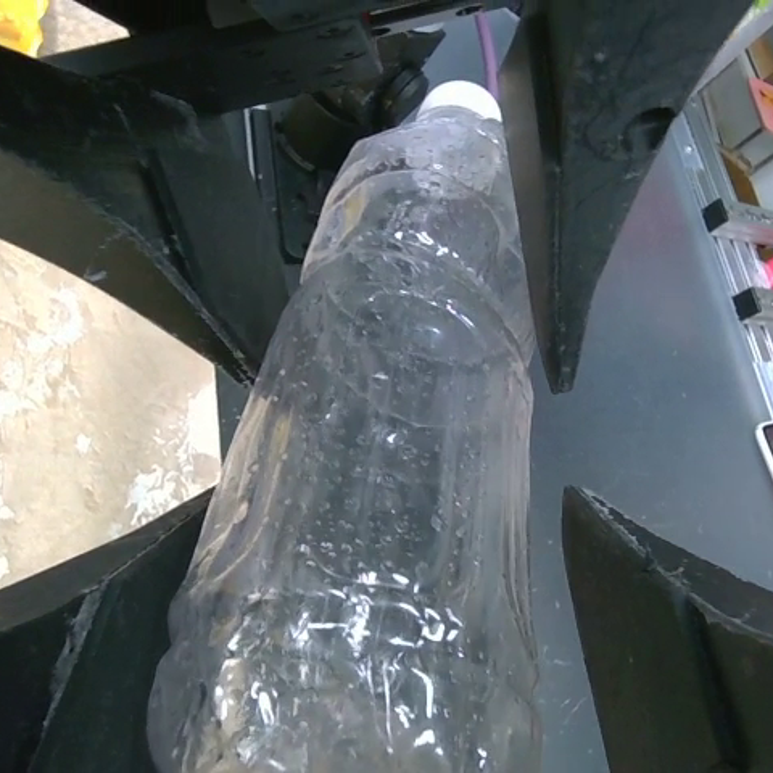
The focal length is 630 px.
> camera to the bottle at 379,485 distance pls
The bottle at 379,485 sits 3.9 inches from the camera.
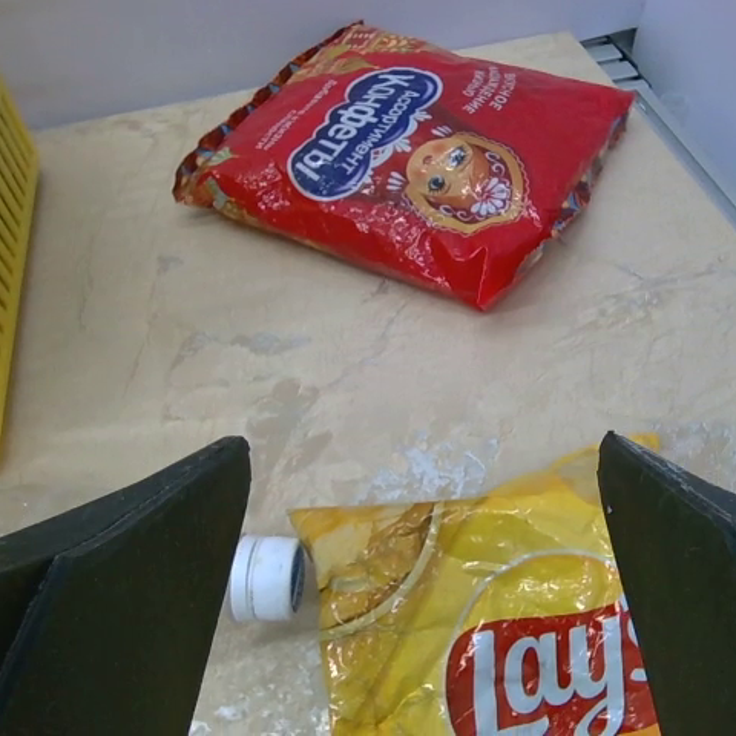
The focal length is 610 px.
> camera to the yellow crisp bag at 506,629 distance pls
The yellow crisp bag at 506,629 sits 8.1 inches from the camera.
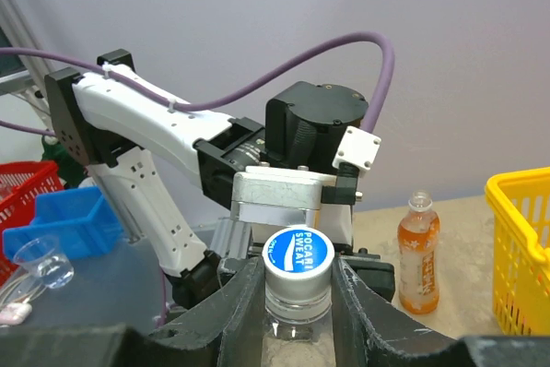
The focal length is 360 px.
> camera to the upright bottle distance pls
The upright bottle sits 20.0 inches from the camera.
